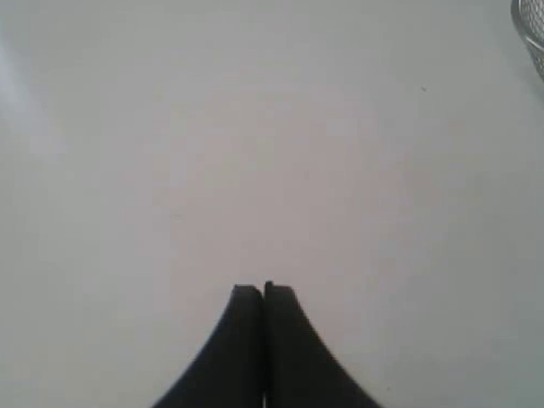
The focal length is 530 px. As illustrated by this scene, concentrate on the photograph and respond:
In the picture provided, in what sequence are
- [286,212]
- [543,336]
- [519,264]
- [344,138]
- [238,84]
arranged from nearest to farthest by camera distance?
[543,336] < [519,264] < [286,212] < [344,138] < [238,84]

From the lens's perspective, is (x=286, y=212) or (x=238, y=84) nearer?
(x=286, y=212)

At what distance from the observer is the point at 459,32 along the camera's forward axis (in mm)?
448

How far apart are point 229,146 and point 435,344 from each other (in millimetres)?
190

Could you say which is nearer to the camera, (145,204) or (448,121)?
(145,204)

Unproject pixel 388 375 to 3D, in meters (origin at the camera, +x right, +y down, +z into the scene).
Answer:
(0.051, 0.075, 0.242)

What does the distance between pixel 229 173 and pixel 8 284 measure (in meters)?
0.14

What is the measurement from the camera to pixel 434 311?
263 millimetres

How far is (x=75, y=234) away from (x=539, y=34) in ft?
1.11

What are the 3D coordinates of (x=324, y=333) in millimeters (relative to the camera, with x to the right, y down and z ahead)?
(25, 62, 259)

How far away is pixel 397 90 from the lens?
0.40m

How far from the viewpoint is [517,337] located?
249 mm

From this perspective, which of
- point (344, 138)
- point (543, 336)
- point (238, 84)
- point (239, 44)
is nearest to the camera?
point (543, 336)

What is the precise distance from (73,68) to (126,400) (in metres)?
0.34

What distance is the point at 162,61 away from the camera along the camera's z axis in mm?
468

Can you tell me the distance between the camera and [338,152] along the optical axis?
35.5cm

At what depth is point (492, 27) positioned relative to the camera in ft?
1.47

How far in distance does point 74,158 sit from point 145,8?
0.25 m

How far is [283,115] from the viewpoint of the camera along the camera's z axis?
39.1cm

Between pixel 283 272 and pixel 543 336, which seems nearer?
pixel 543 336

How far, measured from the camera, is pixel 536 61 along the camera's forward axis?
0.34 m

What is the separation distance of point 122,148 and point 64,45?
0.20 m

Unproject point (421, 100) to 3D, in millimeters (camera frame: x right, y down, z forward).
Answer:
(108, -75, 387)
